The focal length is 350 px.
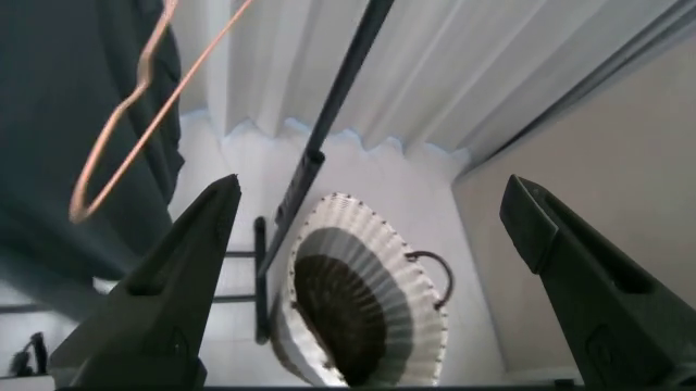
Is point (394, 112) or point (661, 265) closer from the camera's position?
point (661, 265)

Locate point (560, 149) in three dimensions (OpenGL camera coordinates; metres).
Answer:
(0.725, 0.160, -1.185)

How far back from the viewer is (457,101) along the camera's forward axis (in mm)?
1380

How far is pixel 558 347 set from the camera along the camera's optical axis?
1136mm

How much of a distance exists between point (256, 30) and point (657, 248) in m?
1.24

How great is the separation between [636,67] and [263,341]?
1.36m

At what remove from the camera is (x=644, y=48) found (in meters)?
1.09

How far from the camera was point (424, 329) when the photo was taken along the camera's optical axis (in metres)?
0.86

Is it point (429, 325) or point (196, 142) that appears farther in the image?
point (196, 142)

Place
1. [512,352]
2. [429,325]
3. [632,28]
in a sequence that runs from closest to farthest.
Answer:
[429,325]
[632,28]
[512,352]

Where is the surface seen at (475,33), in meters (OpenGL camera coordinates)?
(0.405, 0.513, -1.097)

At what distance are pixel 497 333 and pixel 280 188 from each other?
1.00 meters

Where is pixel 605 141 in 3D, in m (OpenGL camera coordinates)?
(0.786, 0.167, -1.060)

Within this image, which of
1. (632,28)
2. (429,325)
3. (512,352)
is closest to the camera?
(429,325)

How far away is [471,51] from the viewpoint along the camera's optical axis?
1.16 m

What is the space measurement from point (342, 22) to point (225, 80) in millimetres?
395

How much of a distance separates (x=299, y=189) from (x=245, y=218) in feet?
2.20

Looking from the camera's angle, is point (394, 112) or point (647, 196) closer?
point (647, 196)

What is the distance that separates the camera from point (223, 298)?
3.517 ft

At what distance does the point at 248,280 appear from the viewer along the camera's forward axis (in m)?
1.12

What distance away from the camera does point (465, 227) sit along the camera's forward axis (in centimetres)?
151.6

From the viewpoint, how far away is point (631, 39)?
43.66 inches

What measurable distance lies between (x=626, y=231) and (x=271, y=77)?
116.0 cm
